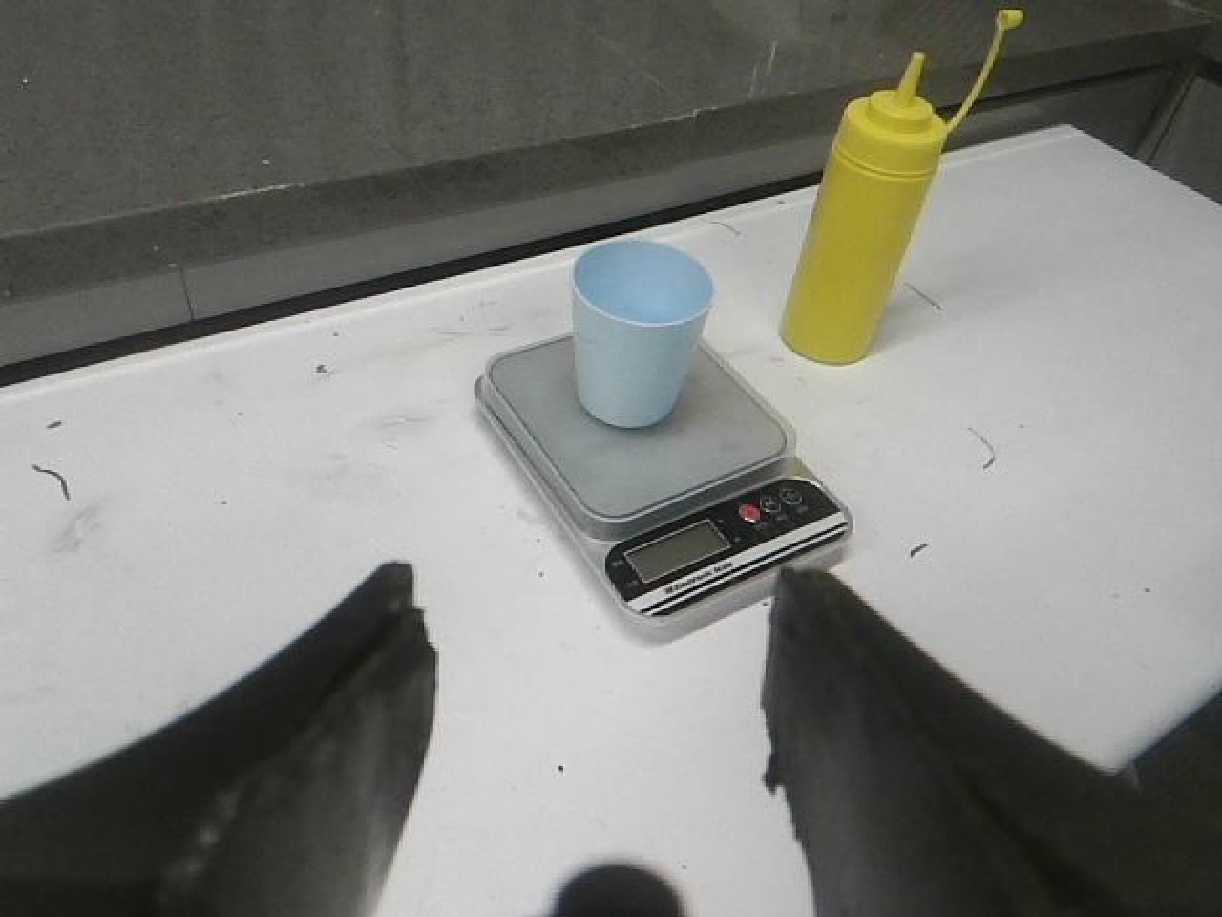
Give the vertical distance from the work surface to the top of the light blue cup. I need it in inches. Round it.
5
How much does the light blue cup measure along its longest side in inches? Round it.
4
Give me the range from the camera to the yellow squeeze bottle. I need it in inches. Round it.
21
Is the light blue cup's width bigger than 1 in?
yep
